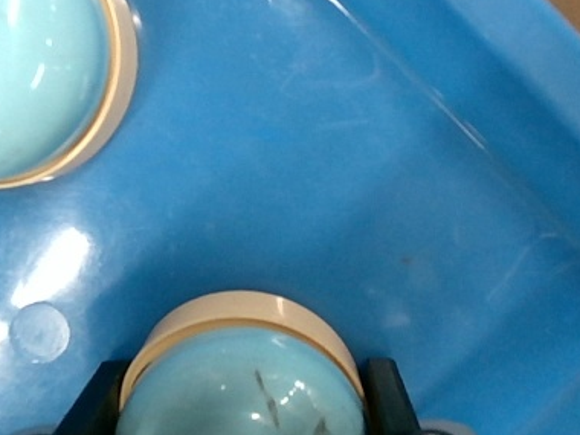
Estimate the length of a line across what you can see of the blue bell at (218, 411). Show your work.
Physical span ≈ 5.3 cm
Opposite edges: (119, 411), (367, 411)
Span in the image = 367 - 119 = 248 px
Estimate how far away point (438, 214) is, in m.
0.152
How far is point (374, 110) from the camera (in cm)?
15.0
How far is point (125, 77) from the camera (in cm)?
13.6
